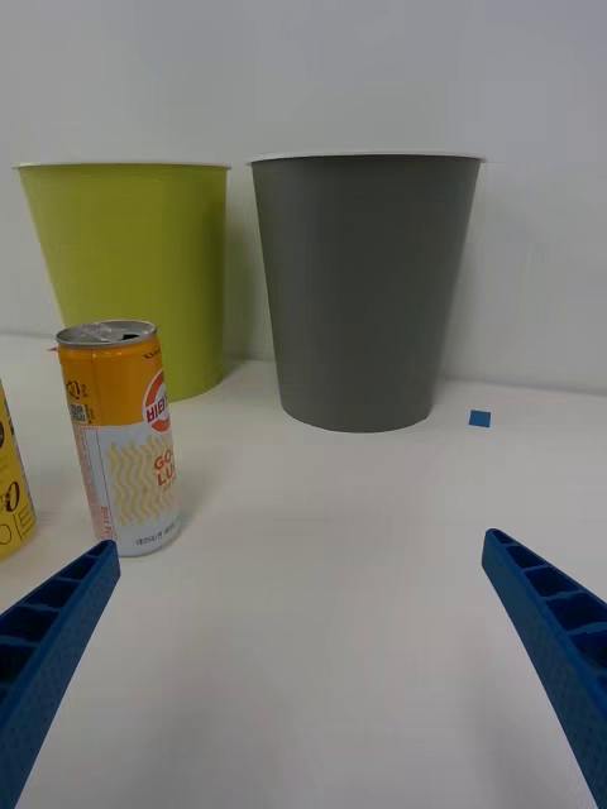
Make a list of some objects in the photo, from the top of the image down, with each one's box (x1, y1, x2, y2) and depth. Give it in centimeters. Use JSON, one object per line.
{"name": "dark gray bin", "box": [252, 154, 482, 432], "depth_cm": 38.4}
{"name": "lime green bin", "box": [18, 163, 229, 401], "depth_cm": 43.9}
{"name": "orange and white can", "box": [57, 320, 181, 556], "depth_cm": 25.3}
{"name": "small blue square", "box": [469, 410, 491, 429], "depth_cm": 48.4}

